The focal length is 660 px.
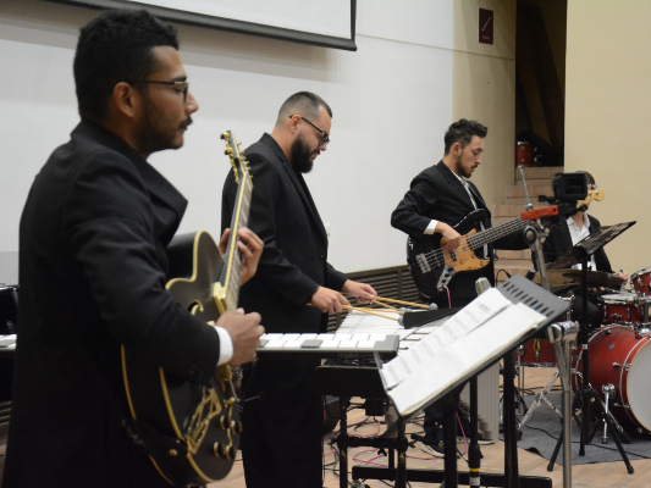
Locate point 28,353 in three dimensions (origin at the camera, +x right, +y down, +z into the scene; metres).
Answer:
(-0.63, 0.23, 1.42)

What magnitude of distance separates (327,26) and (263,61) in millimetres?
757

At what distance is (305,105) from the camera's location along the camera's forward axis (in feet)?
9.69

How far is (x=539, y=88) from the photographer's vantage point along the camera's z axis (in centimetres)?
1085

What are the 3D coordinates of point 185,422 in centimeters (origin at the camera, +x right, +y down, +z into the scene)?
(-30, 38, 140)

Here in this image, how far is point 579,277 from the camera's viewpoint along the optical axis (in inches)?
169

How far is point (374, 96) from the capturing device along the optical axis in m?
6.76

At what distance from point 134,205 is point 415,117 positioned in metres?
6.21

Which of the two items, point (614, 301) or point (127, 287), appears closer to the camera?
point (127, 287)

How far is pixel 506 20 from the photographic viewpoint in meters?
8.51

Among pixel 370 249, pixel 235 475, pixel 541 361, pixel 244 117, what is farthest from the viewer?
pixel 370 249

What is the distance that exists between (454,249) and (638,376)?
1.49 metres

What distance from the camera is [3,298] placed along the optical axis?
10.2 ft

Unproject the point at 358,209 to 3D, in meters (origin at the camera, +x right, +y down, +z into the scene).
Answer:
(0.33, -0.35, 6.64)

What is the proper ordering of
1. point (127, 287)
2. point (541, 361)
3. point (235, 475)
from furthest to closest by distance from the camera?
point (541, 361), point (235, 475), point (127, 287)

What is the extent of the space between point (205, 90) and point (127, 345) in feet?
14.3

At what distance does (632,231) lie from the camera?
691 centimetres

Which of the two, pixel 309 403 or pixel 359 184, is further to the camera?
pixel 359 184

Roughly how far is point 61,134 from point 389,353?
3.58 meters

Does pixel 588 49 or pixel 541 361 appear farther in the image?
pixel 588 49

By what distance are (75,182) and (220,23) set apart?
14.0ft

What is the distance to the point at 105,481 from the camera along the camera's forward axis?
1402mm

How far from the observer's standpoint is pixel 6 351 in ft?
7.85
